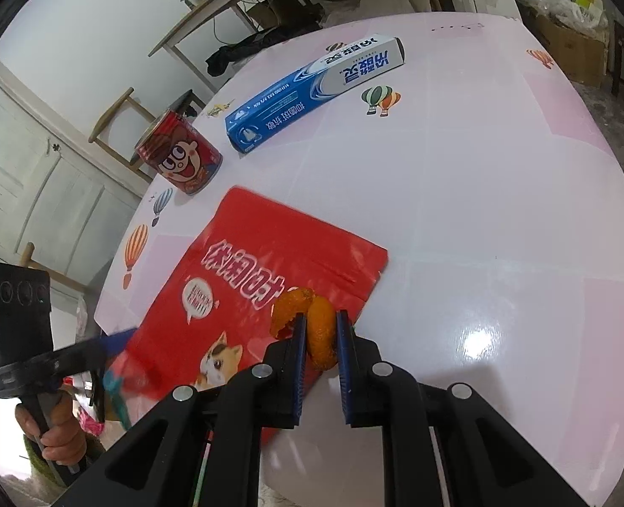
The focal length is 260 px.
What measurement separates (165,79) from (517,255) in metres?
1.73

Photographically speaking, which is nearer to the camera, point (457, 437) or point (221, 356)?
point (457, 437)

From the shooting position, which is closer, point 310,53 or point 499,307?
point 499,307

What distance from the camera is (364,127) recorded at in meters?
0.19

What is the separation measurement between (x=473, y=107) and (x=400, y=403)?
203 mm

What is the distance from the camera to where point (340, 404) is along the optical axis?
11.0 centimetres

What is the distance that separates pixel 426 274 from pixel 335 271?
4.8cm

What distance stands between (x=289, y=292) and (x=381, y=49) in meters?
0.24

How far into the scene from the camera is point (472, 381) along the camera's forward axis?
3.44 inches

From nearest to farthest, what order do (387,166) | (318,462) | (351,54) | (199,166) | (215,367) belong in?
1. (318,462)
2. (215,367)
3. (387,166)
4. (351,54)
5. (199,166)

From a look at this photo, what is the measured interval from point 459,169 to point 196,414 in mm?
174

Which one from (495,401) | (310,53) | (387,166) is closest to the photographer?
(495,401)

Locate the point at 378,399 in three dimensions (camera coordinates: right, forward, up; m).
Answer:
(0.019, 0.066, -0.043)

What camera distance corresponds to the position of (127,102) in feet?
3.28

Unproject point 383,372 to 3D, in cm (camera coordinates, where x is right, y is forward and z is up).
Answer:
(2.2, 7.3, -3.7)

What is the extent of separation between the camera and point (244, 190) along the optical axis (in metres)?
0.21

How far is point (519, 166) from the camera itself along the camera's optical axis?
114mm

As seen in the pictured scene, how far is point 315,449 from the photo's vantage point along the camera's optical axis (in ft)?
0.34

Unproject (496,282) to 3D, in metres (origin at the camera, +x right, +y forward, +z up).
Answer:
(0.087, 0.100, -0.013)

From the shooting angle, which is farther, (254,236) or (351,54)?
(351,54)

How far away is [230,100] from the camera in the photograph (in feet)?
1.27

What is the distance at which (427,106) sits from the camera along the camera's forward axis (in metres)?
0.17
